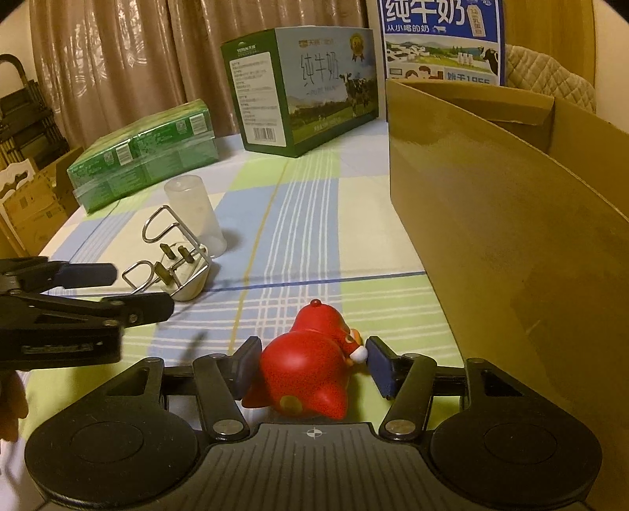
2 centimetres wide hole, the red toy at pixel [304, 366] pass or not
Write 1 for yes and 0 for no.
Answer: 0
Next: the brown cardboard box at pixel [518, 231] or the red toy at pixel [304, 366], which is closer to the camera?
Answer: The brown cardboard box
